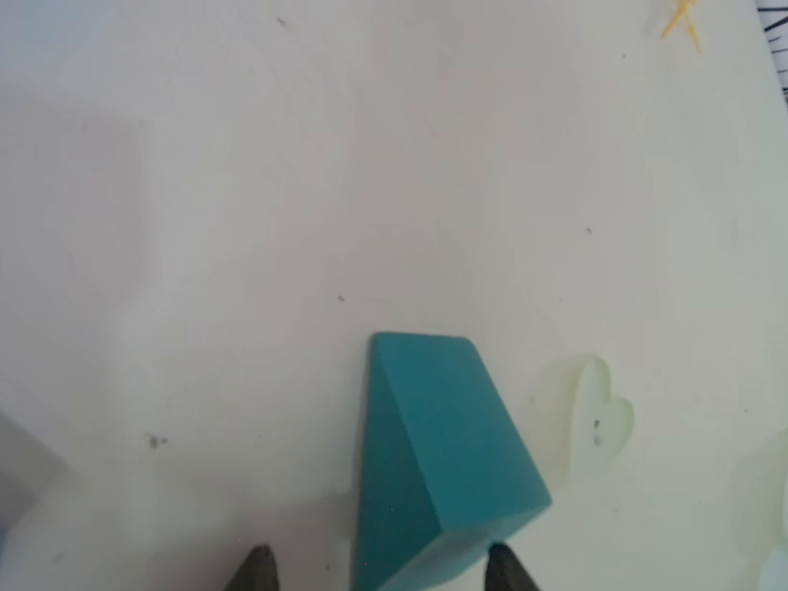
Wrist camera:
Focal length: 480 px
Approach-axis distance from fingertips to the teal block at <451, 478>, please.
7 millimeters.
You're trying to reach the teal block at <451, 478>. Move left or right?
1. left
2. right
2
